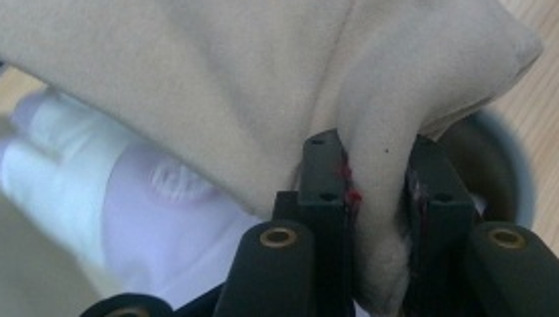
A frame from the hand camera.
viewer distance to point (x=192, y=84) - 12.1 cm
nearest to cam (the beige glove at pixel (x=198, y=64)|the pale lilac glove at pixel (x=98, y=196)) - the beige glove
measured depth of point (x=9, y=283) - 23.7 cm
